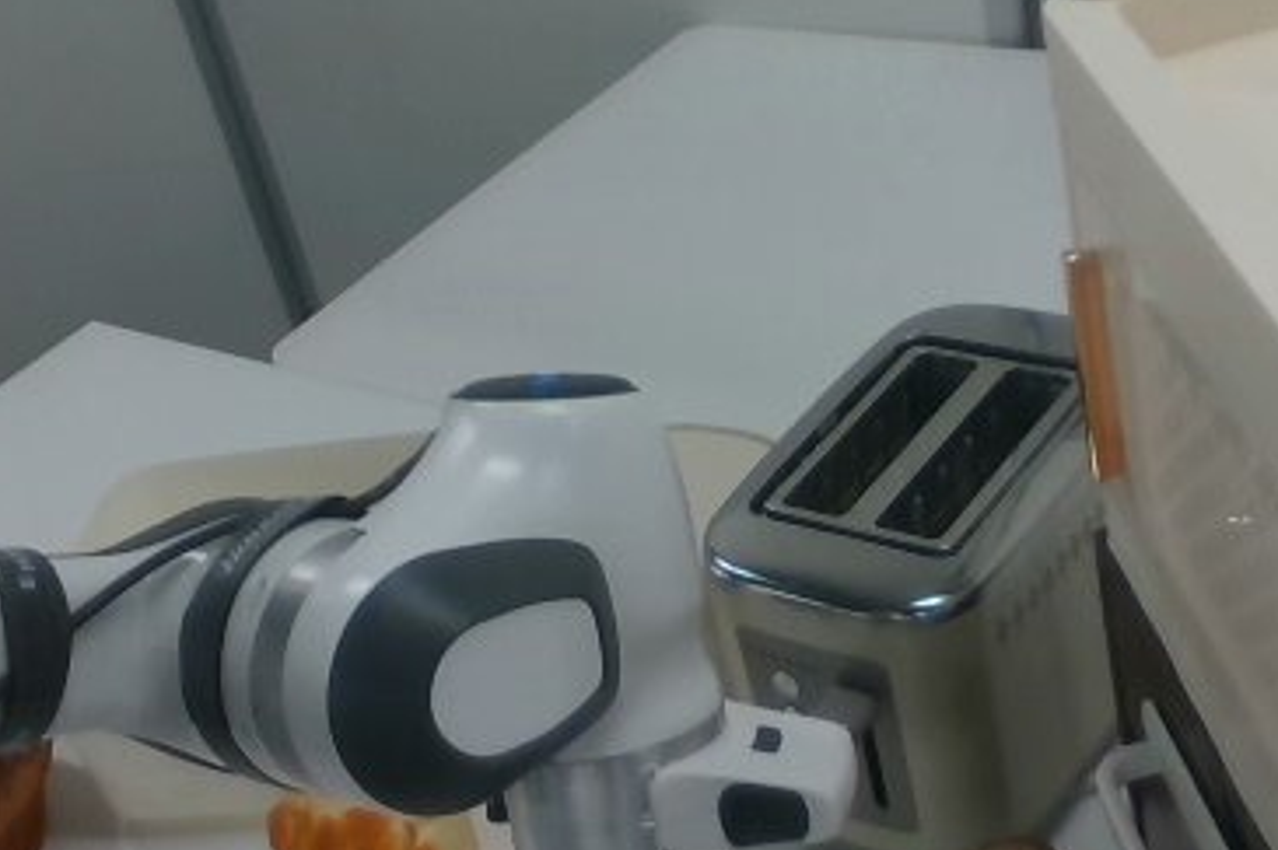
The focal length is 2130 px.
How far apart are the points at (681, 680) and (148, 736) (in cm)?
19.1
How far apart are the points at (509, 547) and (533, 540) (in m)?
0.01
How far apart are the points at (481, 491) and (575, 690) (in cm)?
7.4
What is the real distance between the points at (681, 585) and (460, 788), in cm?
11.7
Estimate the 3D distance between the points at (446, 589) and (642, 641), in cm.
9.4
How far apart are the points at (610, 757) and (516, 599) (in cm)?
9.1
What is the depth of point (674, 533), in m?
0.76
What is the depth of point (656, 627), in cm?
75.1
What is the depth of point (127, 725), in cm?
74.9
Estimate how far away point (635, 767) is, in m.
0.75
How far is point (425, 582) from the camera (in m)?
0.68
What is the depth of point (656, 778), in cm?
75.5
